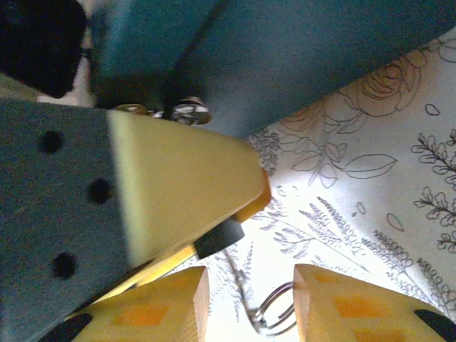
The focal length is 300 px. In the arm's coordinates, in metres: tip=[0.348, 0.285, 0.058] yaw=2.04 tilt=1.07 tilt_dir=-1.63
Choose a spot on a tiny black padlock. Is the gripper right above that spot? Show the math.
Tiny black padlock: pixel (219, 239)
Where the gripper would land: (250, 279)
Offset right in the image ≈ -0.001 m
Offset up in the image ≈ 0.014 m
Image right, in the arm's axes = (cos(yaw), sin(yaw)) = (cos(2.04), sin(2.04)) = (-0.452, 0.892)
Image up, in the arm's axes = (-sin(yaw), cos(yaw)) = (-0.892, -0.452)
Move = offset right · image right + offset up · image up = -0.001 · (-0.452, 0.892) + 0.014 · (-0.892, -0.452) = (-0.012, -0.007) m
Target = tip + move = (0.348, 0.285) + (-0.012, -0.007) = (0.336, 0.278) m
Length of the move = √((-0.012)² + (-0.007)²) = 0.014 m
Lined up (within 0.02 m)? 0.014 < 0.02, so yes
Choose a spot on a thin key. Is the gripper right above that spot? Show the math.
Thin key: pixel (239, 277)
Where the gripper would land: (250, 279)
Offset right in the image ≈ -0.081 m
Offset up in the image ≈ -0.031 m
Image right, in the arm's axes = (cos(yaw), sin(yaw)) = (cos(2.04), sin(2.04)) = (-0.452, 0.892)
Image up, in the arm's axes = (-sin(yaw), cos(yaw)) = (-0.892, -0.452)
Move = offset right · image right + offset up · image up = -0.081 · (-0.452, 0.892) + (-0.031) · (-0.892, -0.452) = (0.064, -0.058) m
Target = tip + move = (0.348, 0.285) + (0.064, -0.058) = (0.412, 0.227) m
Length of the move = √(0.064² + (-0.058)²) = 0.086 m
Lined up (within 0.02 m)? 0.086 ≥ 0.02, so no
